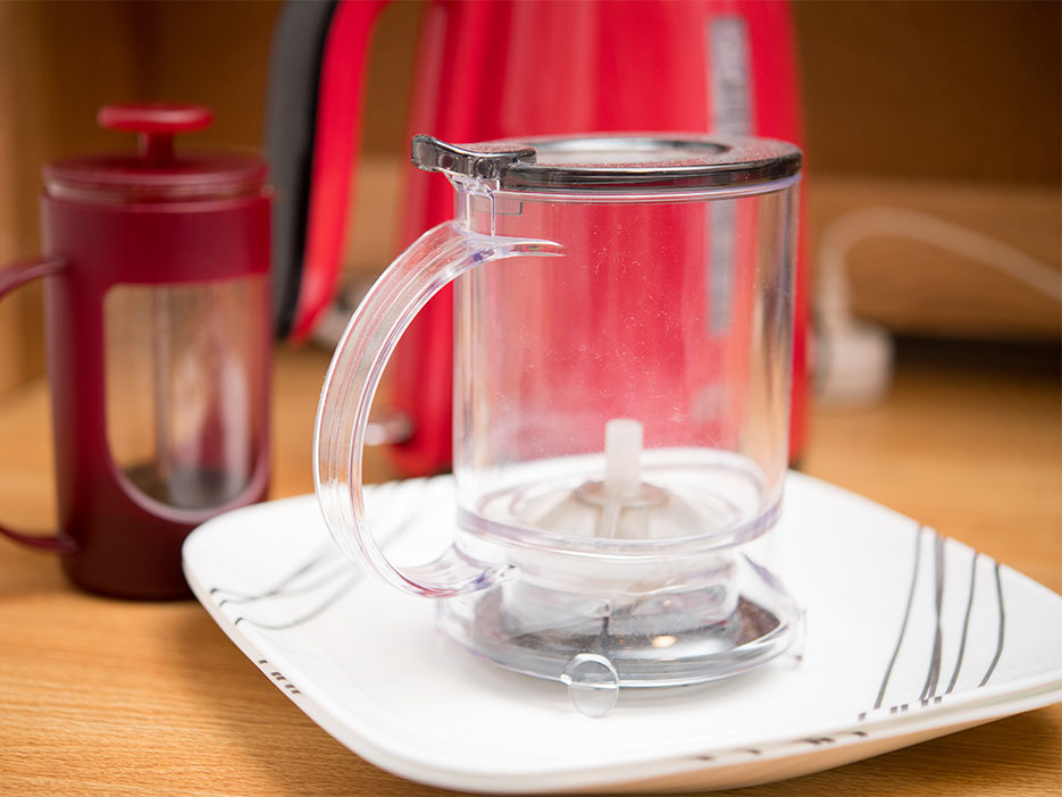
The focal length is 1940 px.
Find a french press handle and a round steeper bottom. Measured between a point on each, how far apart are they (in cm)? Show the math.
French press handle: pixel (361, 392), depth ≈ 54.8 cm
Round steeper bottom: pixel (626, 634), depth ≈ 58.1 cm
Difference across the image ≈ 10.5 cm
Depth difference = 58.1 − 54.8 = 3.3 cm
Distance = √(difference across the image² + depth difference²) = √(10.5² + 3.3²) = 11.0 cm
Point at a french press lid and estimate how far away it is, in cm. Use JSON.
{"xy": [612, 164], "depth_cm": 55.9}
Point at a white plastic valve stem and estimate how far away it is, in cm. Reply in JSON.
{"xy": [623, 458], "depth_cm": 59.3}
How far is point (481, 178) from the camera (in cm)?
55.6
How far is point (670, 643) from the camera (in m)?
0.579
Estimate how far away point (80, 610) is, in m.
0.673
